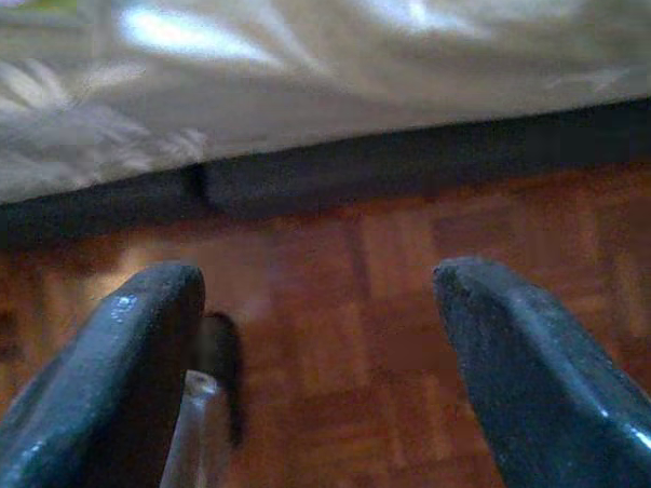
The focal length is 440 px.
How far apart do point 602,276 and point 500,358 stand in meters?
0.759

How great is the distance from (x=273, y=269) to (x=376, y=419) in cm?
28.1

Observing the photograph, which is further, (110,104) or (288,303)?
(288,303)

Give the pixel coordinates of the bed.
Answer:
(405,151)

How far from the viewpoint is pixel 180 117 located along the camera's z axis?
31.7 centimetres

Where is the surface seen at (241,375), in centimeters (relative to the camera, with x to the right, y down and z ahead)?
(-12.9, 20.1, 65.9)

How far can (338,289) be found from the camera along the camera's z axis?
660 mm

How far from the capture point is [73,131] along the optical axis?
0.310m

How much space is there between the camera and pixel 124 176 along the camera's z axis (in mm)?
393

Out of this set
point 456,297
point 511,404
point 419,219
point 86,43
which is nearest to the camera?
point 511,404

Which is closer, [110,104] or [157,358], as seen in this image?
[157,358]

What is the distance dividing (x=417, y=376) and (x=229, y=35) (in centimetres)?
56.0

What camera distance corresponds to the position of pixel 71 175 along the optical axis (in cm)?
37.7

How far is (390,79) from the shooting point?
11.62 inches

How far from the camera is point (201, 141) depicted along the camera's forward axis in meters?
0.356

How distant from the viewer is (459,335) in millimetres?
91

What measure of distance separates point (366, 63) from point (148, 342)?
10.06 inches

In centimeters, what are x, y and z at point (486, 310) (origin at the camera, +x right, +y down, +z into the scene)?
(2.8, 1.2, 7.7)
